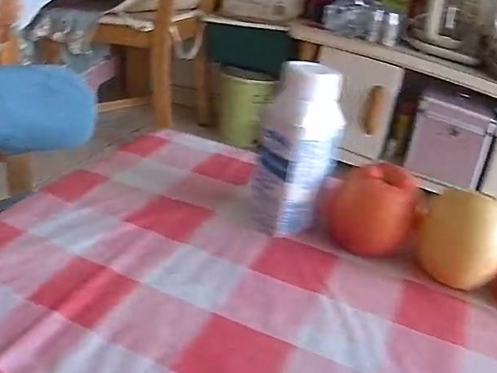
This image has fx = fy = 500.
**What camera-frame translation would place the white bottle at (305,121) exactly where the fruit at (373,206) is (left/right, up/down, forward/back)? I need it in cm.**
5.5 centimetres right; 5.9 centimetres down; 1.5 centimetres forward.

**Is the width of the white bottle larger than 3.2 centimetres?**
Yes.

